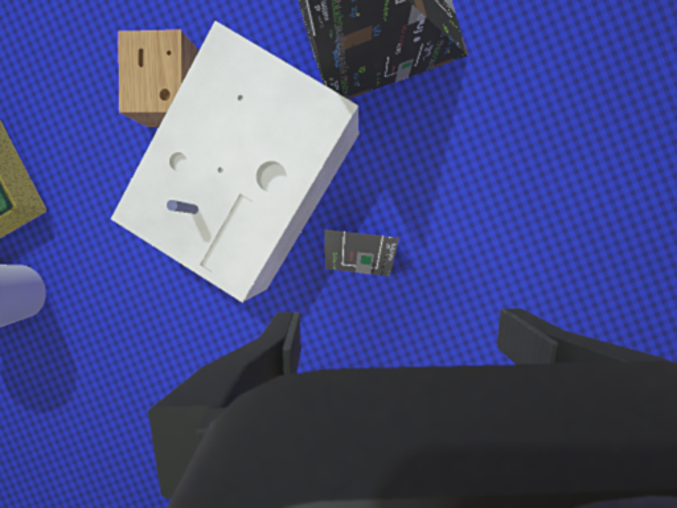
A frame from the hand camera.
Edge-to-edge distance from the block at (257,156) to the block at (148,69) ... 1.0cm
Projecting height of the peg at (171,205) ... 2.6cm
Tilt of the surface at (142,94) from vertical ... 90°
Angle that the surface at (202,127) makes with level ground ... 0°
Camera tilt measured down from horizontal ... 85°
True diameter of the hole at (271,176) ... 2.3cm
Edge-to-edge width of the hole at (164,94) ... 1.0cm
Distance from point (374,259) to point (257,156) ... 12.7cm
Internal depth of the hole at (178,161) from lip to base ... 0.5cm
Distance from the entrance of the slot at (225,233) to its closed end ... 0.3cm
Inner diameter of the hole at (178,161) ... 1.4cm
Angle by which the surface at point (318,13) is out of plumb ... 0°
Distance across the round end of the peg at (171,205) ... 0.8cm
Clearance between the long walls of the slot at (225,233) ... 1.1cm
